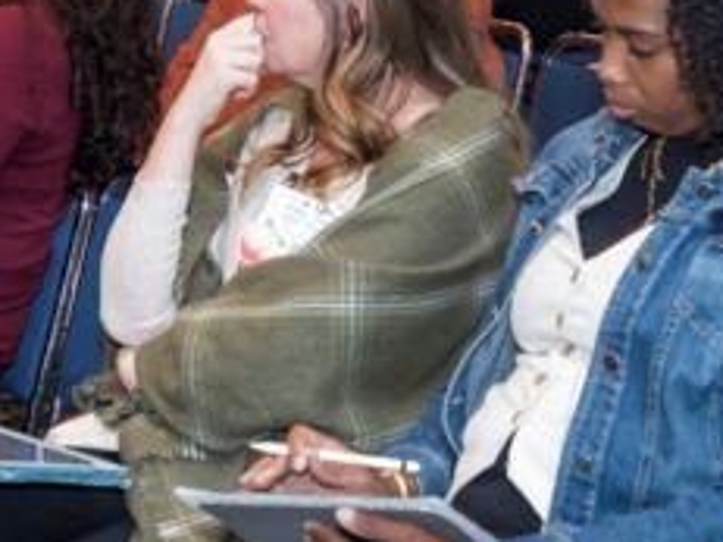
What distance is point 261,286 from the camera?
121 inches

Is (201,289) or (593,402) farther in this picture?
(201,289)

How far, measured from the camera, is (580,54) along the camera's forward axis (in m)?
4.98

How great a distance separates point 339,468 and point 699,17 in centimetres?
61

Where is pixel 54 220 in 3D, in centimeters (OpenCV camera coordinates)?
(-42, -7, 375)

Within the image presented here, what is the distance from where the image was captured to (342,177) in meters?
3.16

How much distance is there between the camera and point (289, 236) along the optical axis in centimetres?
318

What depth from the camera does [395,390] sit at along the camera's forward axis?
3.09m

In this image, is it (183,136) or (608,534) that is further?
(183,136)

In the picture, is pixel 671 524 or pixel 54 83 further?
pixel 54 83

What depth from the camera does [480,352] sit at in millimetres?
2930

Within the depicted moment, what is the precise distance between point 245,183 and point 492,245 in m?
0.38

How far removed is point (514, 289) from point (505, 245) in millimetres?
209

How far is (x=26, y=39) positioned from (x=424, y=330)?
2.86ft

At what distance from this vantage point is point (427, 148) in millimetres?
3061

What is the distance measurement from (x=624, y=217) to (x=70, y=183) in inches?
45.6

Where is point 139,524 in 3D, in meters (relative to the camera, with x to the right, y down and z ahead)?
(-0.25, 0.29, 3.10)

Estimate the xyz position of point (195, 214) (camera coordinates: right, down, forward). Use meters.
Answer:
(-0.21, -0.07, 3.40)

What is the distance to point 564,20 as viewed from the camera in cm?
618

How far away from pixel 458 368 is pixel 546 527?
32 cm

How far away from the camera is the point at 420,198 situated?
120 inches
